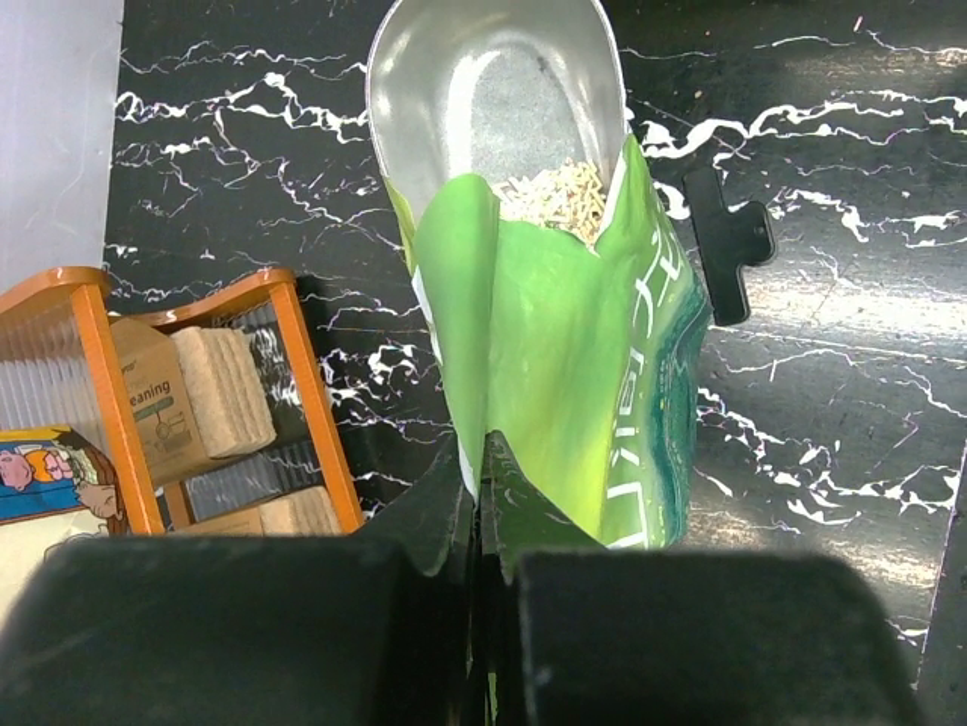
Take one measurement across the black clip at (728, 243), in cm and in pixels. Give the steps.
Real size ≈ 4.2 cm
Edge pixels: (700, 250), (770, 234)
Apparent size = √((770 − 700)² + (250 − 234)²) = 72 px
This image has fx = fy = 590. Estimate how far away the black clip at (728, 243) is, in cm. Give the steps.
Distance = focal length × real size / apparent size = 590 × 4.2 / 72 = 34.4 cm
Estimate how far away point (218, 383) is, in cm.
43.8
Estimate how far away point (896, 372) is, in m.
0.344
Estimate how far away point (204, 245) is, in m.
0.521
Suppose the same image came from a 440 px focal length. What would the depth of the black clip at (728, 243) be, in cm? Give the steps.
Distance = focal length × real size / apparent size = 440 × 4.2 / 72 = 25.7 cm
